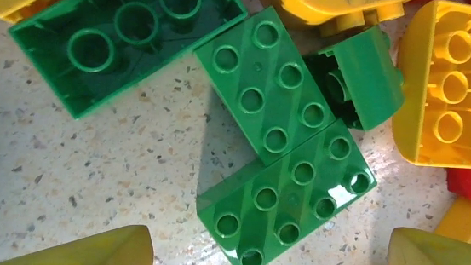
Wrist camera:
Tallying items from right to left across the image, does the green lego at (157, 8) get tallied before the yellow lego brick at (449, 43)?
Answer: no
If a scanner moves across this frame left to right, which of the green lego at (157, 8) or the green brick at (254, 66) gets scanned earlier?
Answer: the green lego
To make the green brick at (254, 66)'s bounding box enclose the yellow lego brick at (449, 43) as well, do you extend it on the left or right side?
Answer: right
